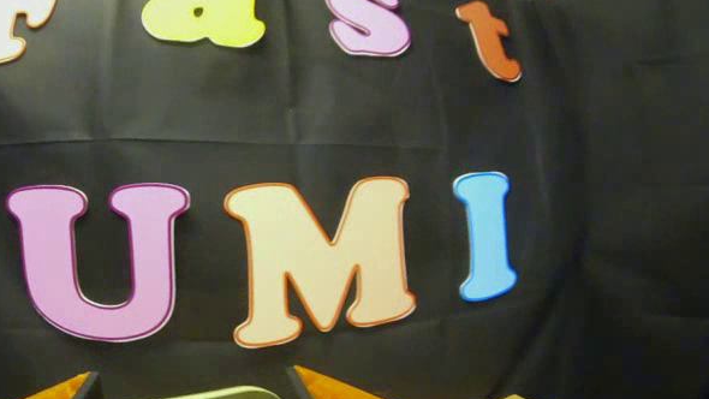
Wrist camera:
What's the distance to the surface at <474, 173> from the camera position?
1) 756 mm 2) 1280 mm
1)
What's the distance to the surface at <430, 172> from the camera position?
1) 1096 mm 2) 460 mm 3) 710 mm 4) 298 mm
3)
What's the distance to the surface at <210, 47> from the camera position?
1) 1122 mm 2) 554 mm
2)
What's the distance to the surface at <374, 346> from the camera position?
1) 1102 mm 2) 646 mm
2)
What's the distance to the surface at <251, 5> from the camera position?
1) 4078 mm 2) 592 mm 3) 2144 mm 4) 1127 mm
2)
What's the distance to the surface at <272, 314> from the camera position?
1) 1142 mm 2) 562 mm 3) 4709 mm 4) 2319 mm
2)
